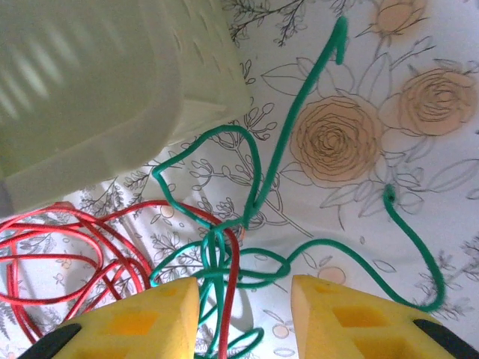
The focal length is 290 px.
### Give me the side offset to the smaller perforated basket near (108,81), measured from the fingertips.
Left: 75 mm

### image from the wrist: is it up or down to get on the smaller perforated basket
Up

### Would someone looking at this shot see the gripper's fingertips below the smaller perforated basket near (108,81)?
Yes

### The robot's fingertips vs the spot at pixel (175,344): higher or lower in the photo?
Higher

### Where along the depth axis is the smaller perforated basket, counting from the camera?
162 mm

